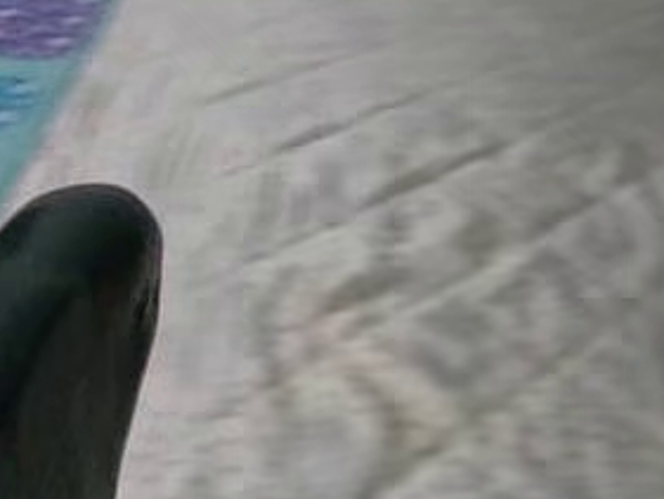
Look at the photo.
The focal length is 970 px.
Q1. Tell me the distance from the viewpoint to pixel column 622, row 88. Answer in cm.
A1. approximately 91 cm

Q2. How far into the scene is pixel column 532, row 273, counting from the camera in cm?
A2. approximately 68 cm

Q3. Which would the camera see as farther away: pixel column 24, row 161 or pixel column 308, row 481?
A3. pixel column 24, row 161

